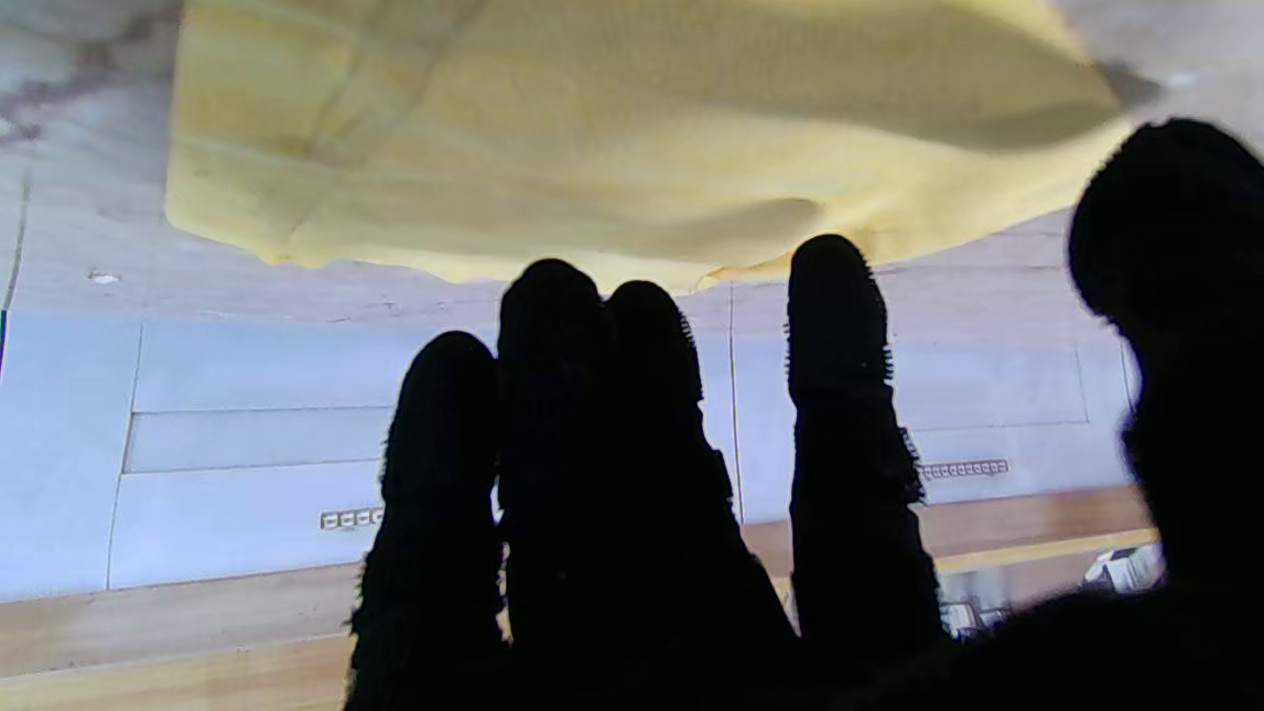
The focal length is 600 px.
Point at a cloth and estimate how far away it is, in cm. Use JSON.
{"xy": [616, 95], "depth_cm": 8.8}
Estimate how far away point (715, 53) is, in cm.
7.7
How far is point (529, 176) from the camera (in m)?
0.117
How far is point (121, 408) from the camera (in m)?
0.265
